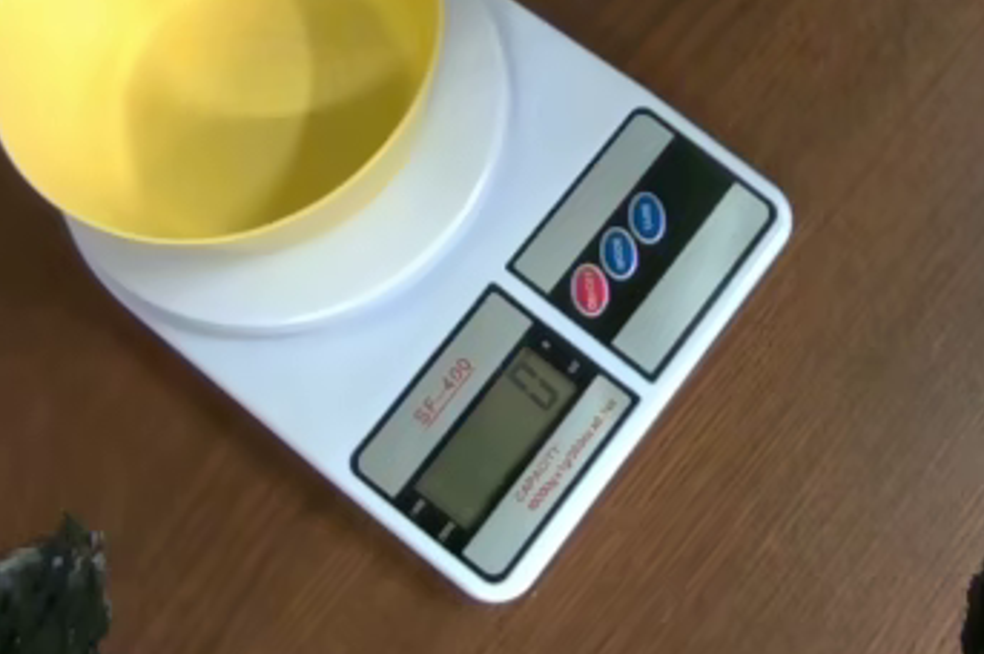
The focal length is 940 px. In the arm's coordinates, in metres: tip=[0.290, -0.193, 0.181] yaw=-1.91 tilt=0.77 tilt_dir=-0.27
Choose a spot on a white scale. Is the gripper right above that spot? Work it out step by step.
White scale: pixel (463, 348)
Where the gripper would land: (591, 577)
Error right in the image ≈ -0.037 m
Error up in the image ≈ 0.065 m
Image right, in the arm's axes = (cos(yaw), sin(yaw)) = (cos(-1.91), sin(-1.91)) = (-0.333, -0.943)
Image up, in the arm's axes = (-sin(yaw), cos(yaw)) = (0.943, -0.333)
Move = error right × image right + error up × image up = -0.037 × (-0.333, -0.943) + 0.065 × (0.943, -0.333) = (0.074, 0.013) m
Target = tip + move = (0.290, -0.193) + (0.074, 0.013) = (0.364, -0.180) m
Length of the move = √(0.074² + 0.013²) = 0.075 m
Lined up (within 0.02 m)? 0.075 ≥ 0.02, so no
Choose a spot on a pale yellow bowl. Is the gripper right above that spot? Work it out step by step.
Pale yellow bowl: pixel (219, 10)
Where the gripper would land: (591, 577)
Error right in the image ≈ -0.112 m
Error up in the image ≈ 0.166 m
Image right, in the arm's axes = (cos(yaw), sin(yaw)) = (cos(-1.91), sin(-1.91)) = (-0.333, -0.943)
Image up, in the arm's axes = (-sin(yaw), cos(yaw)) = (0.943, -0.333)
Move = error right × image right + error up × image up = -0.112 × (-0.333, -0.943) + 0.166 × (0.943, -0.333) = (0.194, 0.050) m
Target = tip + move = (0.290, -0.193) + (0.194, 0.050) = (0.484, -0.143) m
Length of the move = √(0.194² + 0.050²) = 0.200 m
Lined up (within 0.02 m)? 0.200 ≥ 0.02, so no
